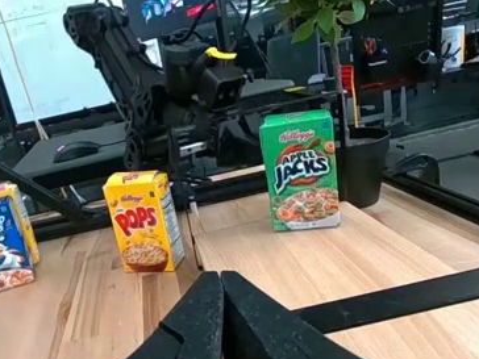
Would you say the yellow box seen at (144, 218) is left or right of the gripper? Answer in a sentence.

Relative to my fingers, the yellow box seen at (144, 218) is on my left.

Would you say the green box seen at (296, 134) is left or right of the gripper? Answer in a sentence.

Relative to my fingers, the green box seen at (296, 134) is on my right.

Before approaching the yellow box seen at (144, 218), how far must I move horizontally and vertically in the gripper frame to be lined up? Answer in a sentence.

To line the gripper up with the yellow box seen at (144, 218) in its own frame, it should move 66 mm left and 138 mm down.

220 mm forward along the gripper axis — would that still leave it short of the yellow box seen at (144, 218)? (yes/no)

yes

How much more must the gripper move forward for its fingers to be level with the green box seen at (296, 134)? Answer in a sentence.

The along-axis distance from the fingertips to the green box seen at (296, 134) works out to 353 mm.

